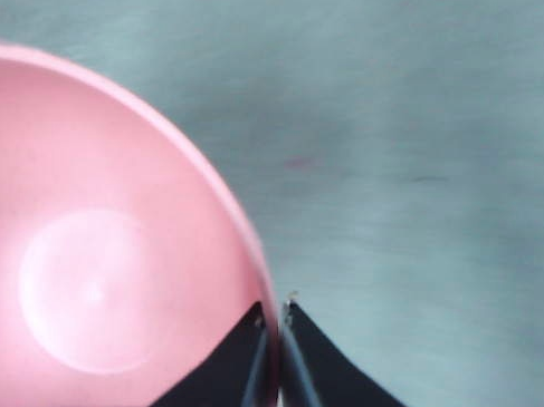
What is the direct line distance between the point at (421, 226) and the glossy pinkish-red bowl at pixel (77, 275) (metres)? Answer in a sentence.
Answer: Measured in 3D, the distance from the point at (421, 226) to the glossy pinkish-red bowl at pixel (77, 275) is 0.240 meters.
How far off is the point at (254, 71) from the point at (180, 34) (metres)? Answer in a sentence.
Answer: A straight line from the point at (180, 34) to the point at (254, 71) would be 0.058 meters long.
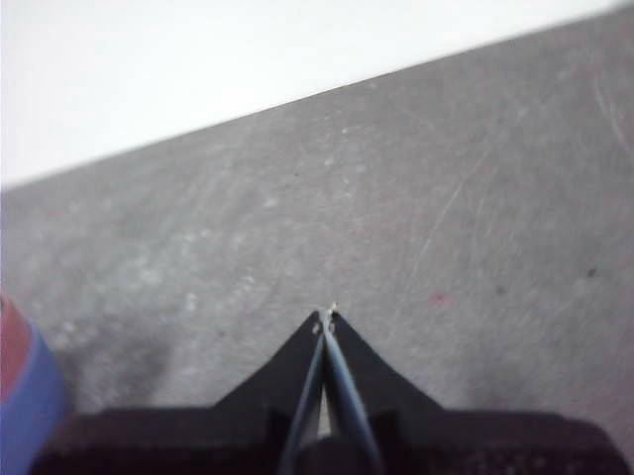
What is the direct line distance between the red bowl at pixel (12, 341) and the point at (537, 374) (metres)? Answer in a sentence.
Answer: Measured in 3D, the distance from the red bowl at pixel (12, 341) to the point at (537, 374) is 0.278 meters.
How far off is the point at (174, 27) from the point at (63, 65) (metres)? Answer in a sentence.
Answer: A straight line from the point at (63, 65) to the point at (174, 27) would be 0.209 meters long.
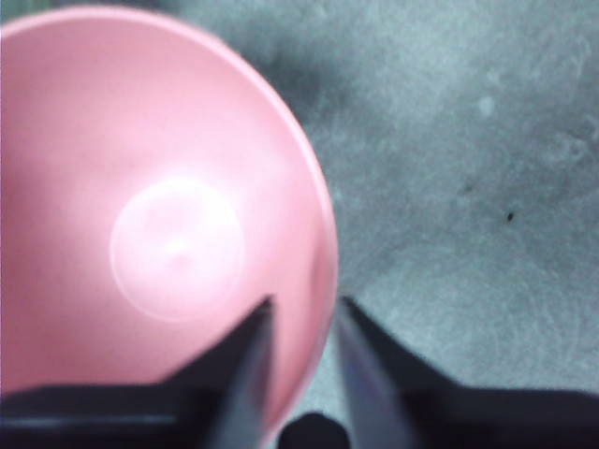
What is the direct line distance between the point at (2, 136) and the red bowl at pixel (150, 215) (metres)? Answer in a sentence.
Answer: Measured in 3D, the distance from the point at (2, 136) to the red bowl at pixel (150, 215) is 0.063 meters.
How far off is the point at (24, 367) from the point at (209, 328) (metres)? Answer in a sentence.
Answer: A straight line from the point at (209, 328) to the point at (24, 367) would be 0.067 meters long.
